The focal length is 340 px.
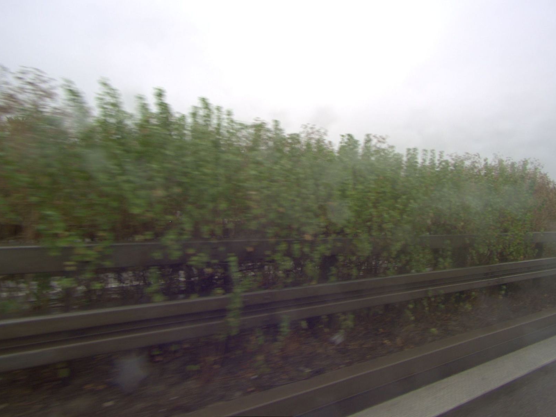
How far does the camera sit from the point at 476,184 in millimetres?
4925

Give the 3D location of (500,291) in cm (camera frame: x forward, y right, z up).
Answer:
(501, 315, -113)

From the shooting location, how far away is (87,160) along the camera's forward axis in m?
2.45

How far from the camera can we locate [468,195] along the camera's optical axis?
4696 mm

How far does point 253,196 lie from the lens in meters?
2.76

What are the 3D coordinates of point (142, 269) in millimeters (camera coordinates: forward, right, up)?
(2660, -1075, -464)

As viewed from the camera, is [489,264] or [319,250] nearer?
[319,250]

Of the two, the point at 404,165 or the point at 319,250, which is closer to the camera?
the point at 319,250

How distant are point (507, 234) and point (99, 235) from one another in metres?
5.34

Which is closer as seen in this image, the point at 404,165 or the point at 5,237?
the point at 5,237

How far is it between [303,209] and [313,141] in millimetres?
746

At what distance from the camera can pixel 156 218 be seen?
2547mm

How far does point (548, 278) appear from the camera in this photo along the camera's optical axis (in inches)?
303

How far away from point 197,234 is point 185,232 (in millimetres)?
105

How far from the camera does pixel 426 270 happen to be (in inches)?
174

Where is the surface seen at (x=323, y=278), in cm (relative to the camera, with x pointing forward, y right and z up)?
(358, 46, -69)

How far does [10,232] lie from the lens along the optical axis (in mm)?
3086

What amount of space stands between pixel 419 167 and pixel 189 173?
293 cm

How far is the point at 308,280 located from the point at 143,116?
6.63 ft

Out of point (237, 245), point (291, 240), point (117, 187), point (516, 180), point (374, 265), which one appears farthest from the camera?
point (516, 180)

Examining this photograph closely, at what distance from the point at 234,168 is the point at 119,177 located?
2.93ft

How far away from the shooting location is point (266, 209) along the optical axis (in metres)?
2.93

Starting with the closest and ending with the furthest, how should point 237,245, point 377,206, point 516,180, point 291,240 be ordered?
point 237,245 → point 291,240 → point 377,206 → point 516,180
